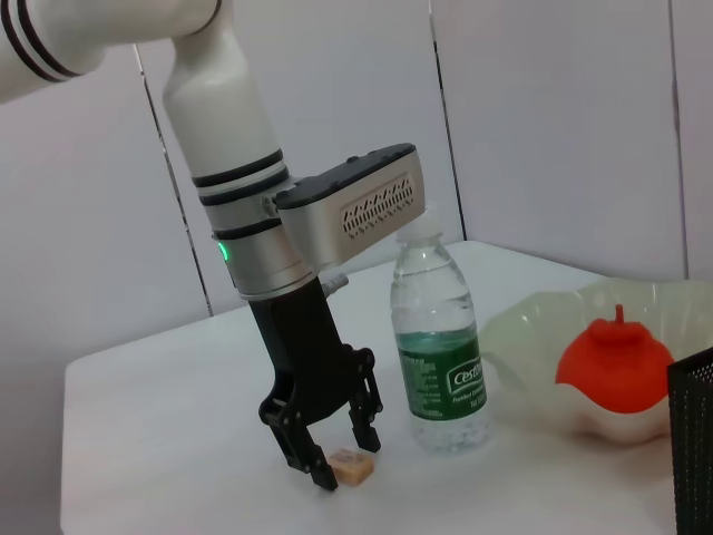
Check: the eraser seen at [352, 468] nearer than 0.3 m to camera?
A: No
B: Yes
Answer:
A
what depth is point [412, 29] at
A: 0.954 m
B: 1.514 m
Answer:
A
For this image, is point [519, 440] less than 0.95 m away from the camera?
A: Yes
B: No
Answer:
A
Tell me the distance from the camera to point [326, 71].
A: 1.902 m
B: 0.924 m
Answer:
B
does point [498, 231] sit further than 0.6 m away from the lens
A: Yes
B: No
Answer:
A
If you measured from the camera, how much farther would point [598, 439] be than point [342, 203]?
A: 0.202 m
B: 0.113 m
Answer:
B
